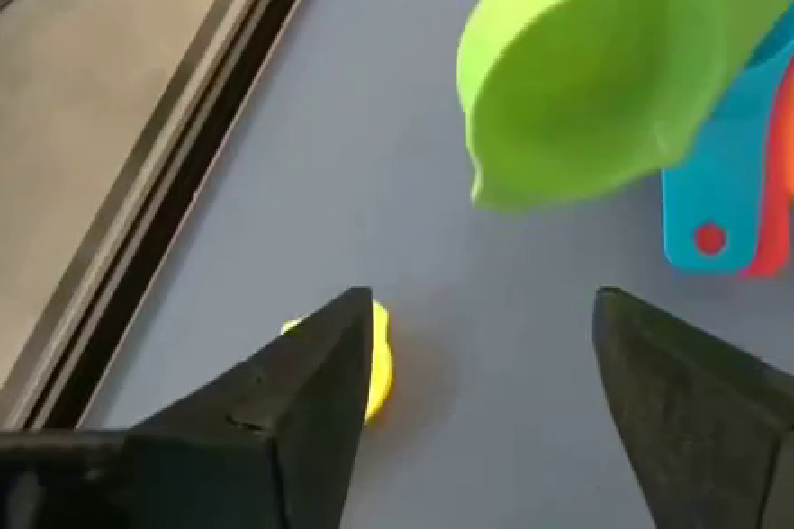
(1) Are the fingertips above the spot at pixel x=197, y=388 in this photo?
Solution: Yes.
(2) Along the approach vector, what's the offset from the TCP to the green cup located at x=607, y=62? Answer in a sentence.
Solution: The axial distance from the jaws to the green cup located at x=607, y=62 is 1.8 inches.
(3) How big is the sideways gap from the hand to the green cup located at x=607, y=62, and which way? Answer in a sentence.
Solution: Seen from the wrist camera, the green cup located at x=607, y=62 is offset from the fingertips by 1.2 inches right.
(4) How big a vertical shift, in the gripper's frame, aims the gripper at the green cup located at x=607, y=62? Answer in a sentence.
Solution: The up/down move of the end effector in its own frame that lines it up with the green cup located at x=607, y=62 is 1.6 inches up.
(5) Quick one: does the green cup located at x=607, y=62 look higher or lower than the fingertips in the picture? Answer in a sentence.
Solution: In the picture, the green cup located at x=607, y=62 appears higher than the fingertips.
